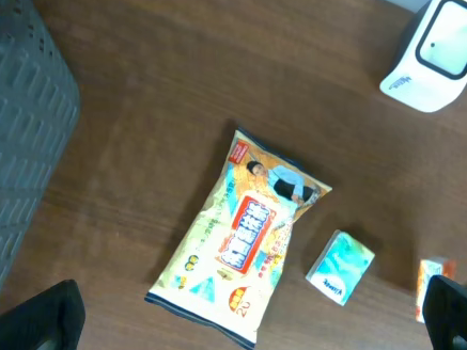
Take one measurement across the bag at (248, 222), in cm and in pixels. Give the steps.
True size ≈ 21.2 cm
Edge pixels: (199, 323), (280, 158)
Apparent size = √((280 - 199)² + (323 - 158)²) = 184 px
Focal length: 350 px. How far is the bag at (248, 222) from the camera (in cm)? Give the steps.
Depth = focal length × true size / apparent size = 350 × 21.2 / 184 = 40.3 cm
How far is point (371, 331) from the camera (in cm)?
45.0
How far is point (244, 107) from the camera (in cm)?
45.3
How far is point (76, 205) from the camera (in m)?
0.406
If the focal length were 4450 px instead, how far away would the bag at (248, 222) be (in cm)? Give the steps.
Depth = focal length × true size / apparent size = 4450 × 21.2 / 184 = 512.7 cm
